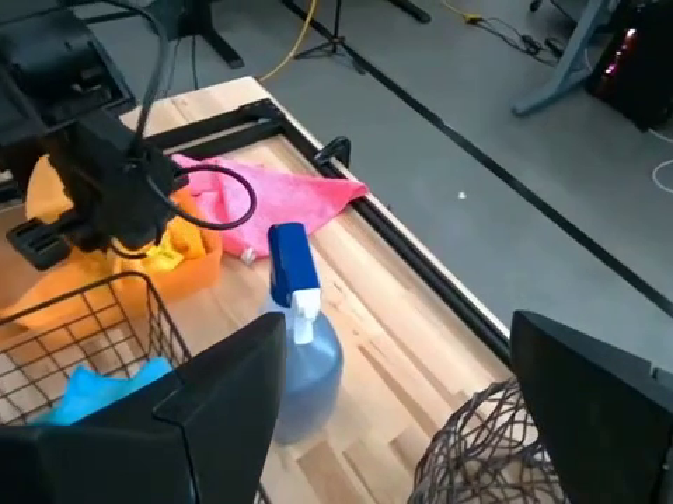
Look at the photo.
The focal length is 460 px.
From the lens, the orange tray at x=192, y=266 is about 0.56 m away.
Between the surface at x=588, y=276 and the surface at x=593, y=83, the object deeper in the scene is the surface at x=593, y=83.
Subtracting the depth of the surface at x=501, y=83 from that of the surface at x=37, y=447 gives -2.63 m.
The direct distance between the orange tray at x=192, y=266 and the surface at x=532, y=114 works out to 2.45 m.
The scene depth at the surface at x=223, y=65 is 2.47 m.
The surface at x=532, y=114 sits 2.50 m from the camera.
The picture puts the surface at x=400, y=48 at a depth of 2.79 m.
